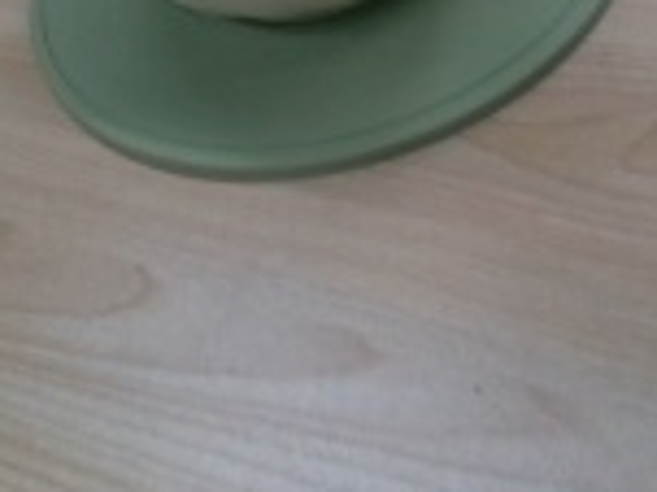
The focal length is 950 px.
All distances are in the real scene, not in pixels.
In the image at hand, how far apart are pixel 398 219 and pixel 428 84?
33 mm

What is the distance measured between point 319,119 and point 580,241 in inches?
2.43

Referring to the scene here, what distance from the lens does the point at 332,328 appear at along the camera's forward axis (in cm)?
18.1

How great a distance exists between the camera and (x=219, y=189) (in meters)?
0.206

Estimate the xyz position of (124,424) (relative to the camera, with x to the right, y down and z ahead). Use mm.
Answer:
(-38, 33, 182)

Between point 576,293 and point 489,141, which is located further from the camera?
point 489,141

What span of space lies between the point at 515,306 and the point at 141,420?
7.2 centimetres

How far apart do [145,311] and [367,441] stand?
55mm

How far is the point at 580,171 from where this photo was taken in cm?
18.5

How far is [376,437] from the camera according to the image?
16.8 centimetres

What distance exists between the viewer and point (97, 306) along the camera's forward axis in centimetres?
19.8

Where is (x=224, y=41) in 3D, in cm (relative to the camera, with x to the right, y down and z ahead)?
(-2.5, -4.9, 22.4)

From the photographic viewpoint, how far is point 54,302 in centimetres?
20.1

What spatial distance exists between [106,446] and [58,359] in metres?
0.023

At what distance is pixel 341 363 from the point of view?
17.7cm

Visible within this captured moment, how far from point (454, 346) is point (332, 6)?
0.082 meters

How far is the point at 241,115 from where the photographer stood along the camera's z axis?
8.26 inches

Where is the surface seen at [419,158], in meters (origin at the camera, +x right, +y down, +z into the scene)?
(0.019, -0.018, 0.197)

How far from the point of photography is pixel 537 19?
204 mm
